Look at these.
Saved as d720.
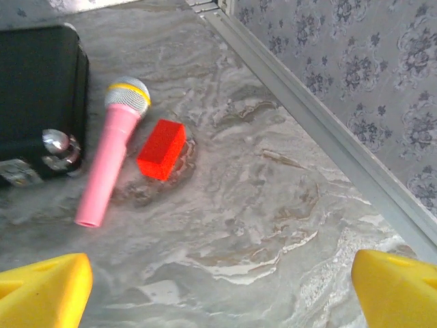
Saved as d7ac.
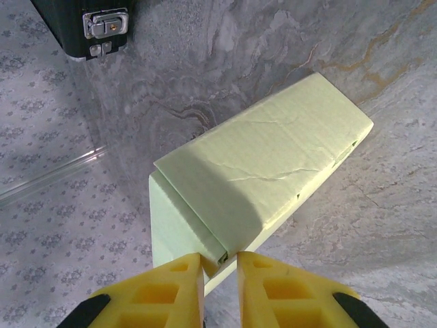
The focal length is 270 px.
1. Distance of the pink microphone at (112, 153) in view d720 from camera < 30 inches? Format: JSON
{"value": true}
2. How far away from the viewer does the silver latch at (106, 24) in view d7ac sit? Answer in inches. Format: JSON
{"value_in": 9.1}
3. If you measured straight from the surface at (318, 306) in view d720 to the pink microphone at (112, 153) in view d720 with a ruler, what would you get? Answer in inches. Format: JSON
{"value_in": 9.4}
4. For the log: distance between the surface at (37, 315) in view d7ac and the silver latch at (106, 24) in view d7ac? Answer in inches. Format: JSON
{"value_in": 27.9}
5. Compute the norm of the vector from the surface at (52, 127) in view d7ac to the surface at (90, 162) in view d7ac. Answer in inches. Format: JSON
{"value_in": 7.7}
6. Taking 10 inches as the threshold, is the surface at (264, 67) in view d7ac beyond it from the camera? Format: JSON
{"value": false}
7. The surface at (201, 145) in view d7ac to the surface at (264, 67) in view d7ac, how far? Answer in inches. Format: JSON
{"value_in": 3.5}
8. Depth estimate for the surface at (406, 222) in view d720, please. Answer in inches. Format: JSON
{"value_in": 11.4}
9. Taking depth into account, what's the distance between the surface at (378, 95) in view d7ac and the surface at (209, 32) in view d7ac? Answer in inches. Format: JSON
{"value_in": 4.7}
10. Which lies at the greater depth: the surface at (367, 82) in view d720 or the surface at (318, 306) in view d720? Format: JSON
{"value": "surface at (367, 82) in view d720"}
